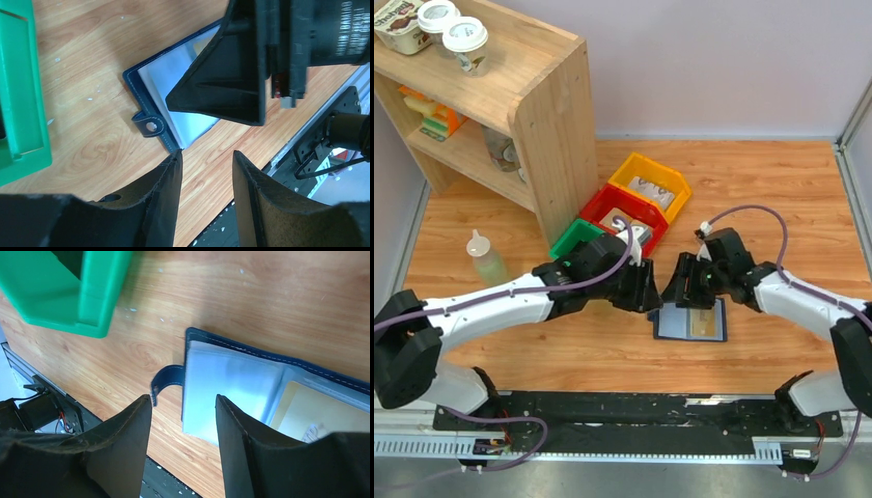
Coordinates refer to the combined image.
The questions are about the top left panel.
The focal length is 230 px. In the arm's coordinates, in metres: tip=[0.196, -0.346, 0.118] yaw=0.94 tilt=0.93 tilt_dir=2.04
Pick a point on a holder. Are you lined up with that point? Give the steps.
Holder: at (163, 86)
Going straight down, the gripper lands at: (153, 134)
Gap right in the picture ≈ 0.006 m
Gap up in the picture ≈ 0.051 m
Picture right, in the arm's axes = (cos(yaw), sin(yaw)) = (cos(0.94), sin(0.94)) = (0.590, 0.808)
Picture up, in the arm's axes = (-sin(yaw), cos(yaw)) = (-0.808, 0.590)
Move = gap right × picture right + gap up × picture up = 0.006 × (0.590, 0.808) + 0.051 × (-0.808, 0.590) = (-0.038, 0.035) m
Target = tip + move = (0.196, -0.346) + (-0.038, 0.035) = (0.158, -0.311) m
Length of the move = √((-0.038)² + 0.035²) = 0.052 m
Lined up (within 0.02 m)? 0.052 ≥ 0.02, so no
